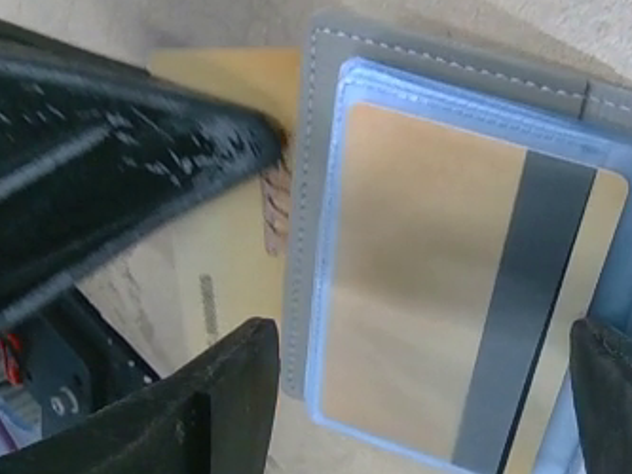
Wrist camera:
Prompt: Distance from camera to point (378, 473): does it exceed 21 inches?
Response: No.

Prompt: Estimate the camera's range to point (560, 306). Roughly is fine. Don't use digits.
Response: Six inches.

Prompt: What's the depth of point (488, 63) in this frame? Roughly is fine. Don't use digits.
Response: Six inches.

Prompt: What's the straight distance from point (560, 306) over to point (251, 171)? Roughly is fine. Don't use digits.
Response: Three inches.

Prompt: How much farther than point (481, 264) is point (251, 171) from the camera? Roughly is fine. Don't use digits.
Response: One inch.

Prompt: How distant is point (118, 245) from point (488, 63)? Roughly is fine. Don't use digits.
Response: Three inches.

